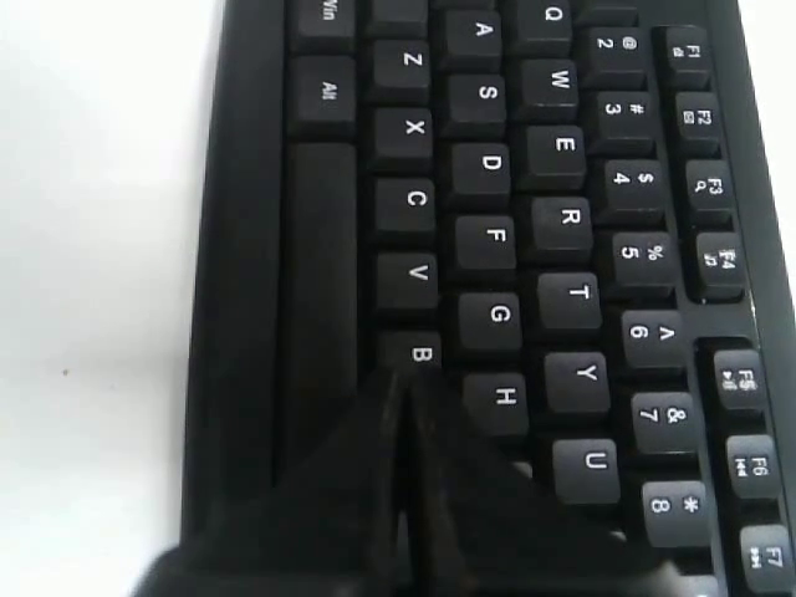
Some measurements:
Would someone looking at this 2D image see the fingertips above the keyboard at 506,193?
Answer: no
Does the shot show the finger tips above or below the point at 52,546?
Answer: above
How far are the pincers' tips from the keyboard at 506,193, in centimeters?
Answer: 7 cm
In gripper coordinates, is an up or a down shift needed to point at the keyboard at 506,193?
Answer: up
